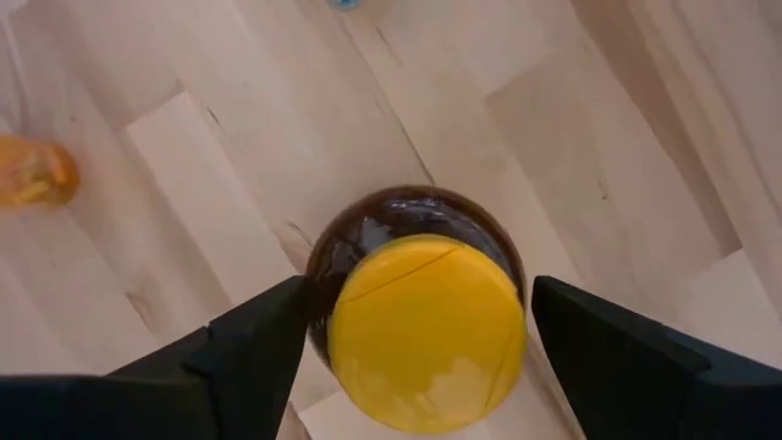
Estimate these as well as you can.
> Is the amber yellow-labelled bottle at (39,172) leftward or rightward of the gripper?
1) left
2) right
1)
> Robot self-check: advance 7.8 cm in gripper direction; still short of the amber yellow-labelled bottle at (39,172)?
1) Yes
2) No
1)
